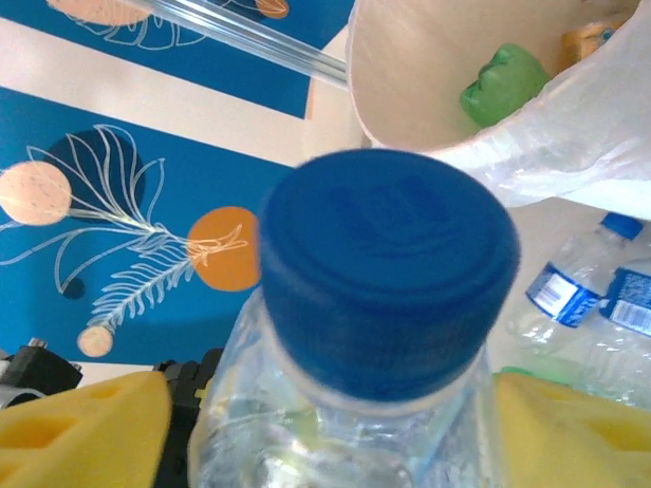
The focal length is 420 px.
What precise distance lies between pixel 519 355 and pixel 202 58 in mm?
730

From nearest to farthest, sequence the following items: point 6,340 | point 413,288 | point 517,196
point 413,288
point 517,196
point 6,340

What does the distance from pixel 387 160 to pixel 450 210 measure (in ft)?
0.057

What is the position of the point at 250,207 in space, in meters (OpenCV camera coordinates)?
(-0.146, -0.071, 0.814)

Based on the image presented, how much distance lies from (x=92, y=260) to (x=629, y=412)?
29.66 inches

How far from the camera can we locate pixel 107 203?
69.8 cm

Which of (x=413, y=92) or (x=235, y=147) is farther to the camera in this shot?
(x=235, y=147)

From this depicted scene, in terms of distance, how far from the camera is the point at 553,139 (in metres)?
0.169

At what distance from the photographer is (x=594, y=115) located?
15.6cm

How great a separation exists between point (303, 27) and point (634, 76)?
30.07 inches

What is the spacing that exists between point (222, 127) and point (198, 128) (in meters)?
0.046

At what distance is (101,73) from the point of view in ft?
2.306

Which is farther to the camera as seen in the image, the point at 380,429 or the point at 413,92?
the point at 413,92

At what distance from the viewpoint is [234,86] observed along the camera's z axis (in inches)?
31.86

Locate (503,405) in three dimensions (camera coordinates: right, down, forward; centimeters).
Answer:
(3.9, 3.5, 8.9)

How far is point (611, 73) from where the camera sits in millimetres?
140

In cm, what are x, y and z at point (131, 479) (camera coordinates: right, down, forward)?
(-3.7, 4.5, 7.9)

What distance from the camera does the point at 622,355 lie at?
37.7 cm

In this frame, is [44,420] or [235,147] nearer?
[44,420]

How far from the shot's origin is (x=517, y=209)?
51.5 cm

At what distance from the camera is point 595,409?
73mm

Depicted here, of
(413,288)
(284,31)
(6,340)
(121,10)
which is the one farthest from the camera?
(284,31)

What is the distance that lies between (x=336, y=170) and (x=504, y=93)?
0.293 metres
